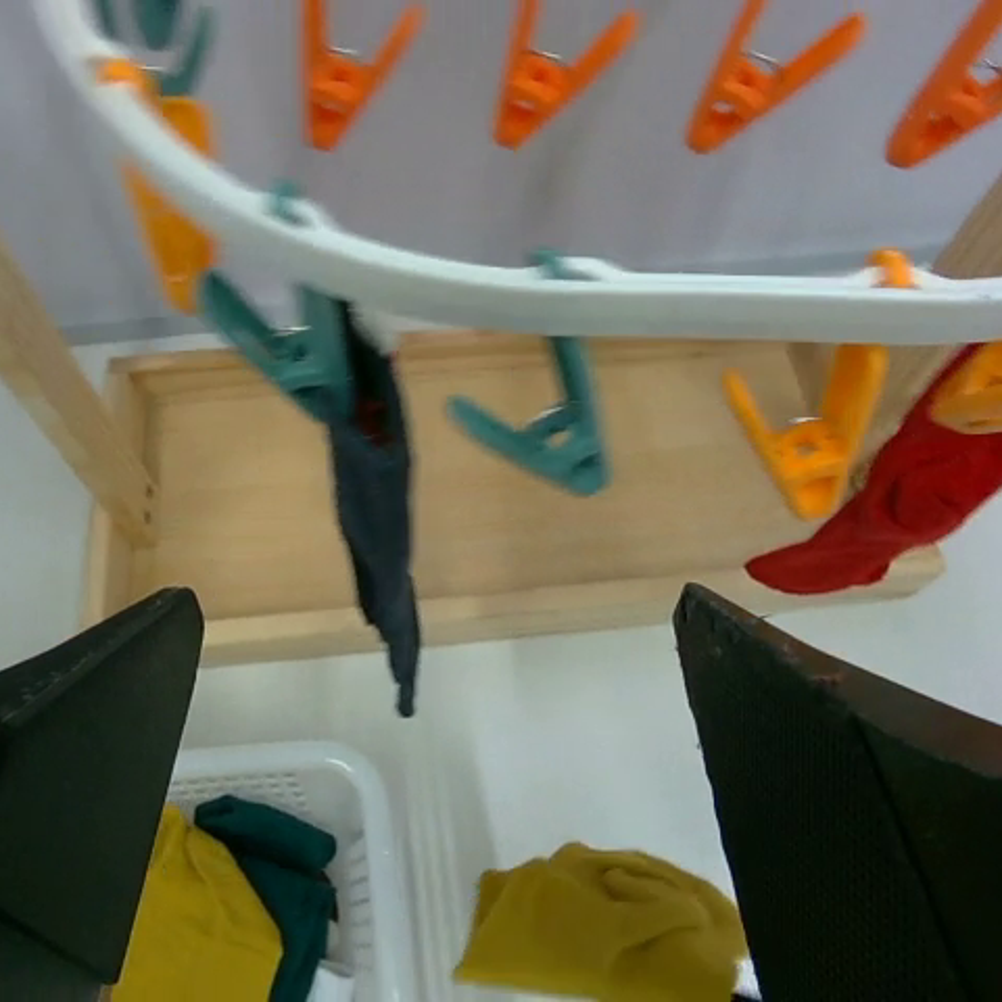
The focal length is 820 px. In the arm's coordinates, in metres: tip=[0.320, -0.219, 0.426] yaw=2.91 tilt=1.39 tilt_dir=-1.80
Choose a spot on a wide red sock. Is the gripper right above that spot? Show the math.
Wide red sock: pixel (936, 474)
Where the gripper would land: (431, 861)
Error right in the picture ≈ 0.186 m
Error up in the picture ≈ 0.101 m
Picture right, in the arm's axes = (cos(yaw), sin(yaw)) = (cos(2.91), sin(2.91)) = (-0.973, 0.230)
Picture up, in the arm's axes = (-sin(yaw), cos(yaw)) = (-0.230, -0.973)
Move = error right * picture right + error up * picture up = 0.186 * (-0.973, 0.230) + 0.101 * (-0.230, -0.973) = (-0.204, -0.055) m
New position = tip + move = (0.320, -0.219) + (-0.204, -0.055) = (0.116, -0.274) m
Distance to move = sqrt((-0.204)^2 + (-0.055)^2) = 0.211 m
Lined up (within 0.02 m)? 0.211 >= 0.02, so no
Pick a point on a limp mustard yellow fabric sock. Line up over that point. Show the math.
Limp mustard yellow fabric sock: pixel (587, 923)
Where the gripper would land: (431, 861)
Error right in the picture ≈ 0.049 m
Error up in the picture ≈ -0.045 m
Picture right, in the arm's axes = (cos(yaw), sin(yaw)) = (cos(2.91), sin(2.91)) = (-0.973, 0.230)
Picture up, in the arm's axes = (-sin(yaw), cos(yaw)) = (-0.230, -0.973)
Move = error right * picture right + error up * picture up = 0.049 * (-0.973, 0.230) + (-0.045) * (-0.230, -0.973) = (-0.037, 0.055) m
New position = tip + move = (0.320, -0.219) + (-0.037, 0.055) = (0.283, -0.164) m
Distance to move = sqrt((-0.037)^2 + 0.055^2) = 0.066 m
Lined up before the move (within 0.02 m)? 0.066 >= 0.02, so no
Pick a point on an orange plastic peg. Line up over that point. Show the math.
Orange plastic peg: pixel (952, 103)
Where the gripper would land: (431, 861)
Error right in the picture ≈ 0.151 m
Error up in the picture ≈ 0.162 m
Picture right, in the arm's axes = (cos(yaw), sin(yaw)) = (cos(2.91), sin(2.91)) = (-0.973, 0.230)
Picture up, in the arm's axes = (-sin(yaw), cos(yaw)) = (-0.230, -0.973)
Move = error right * picture right + error up * picture up = 0.151 * (-0.973, 0.230) + 0.162 * (-0.230, -0.973) = (-0.184, -0.123) m
New position = tip + move = (0.320, -0.219) + (-0.184, -0.123) = (0.136, -0.342) m
Distance to move = sqrt((-0.184)^2 + (-0.123)^2) = 0.221 m
Lined up before the move (within 0.02 m)? 0.221 >= 0.02, so no
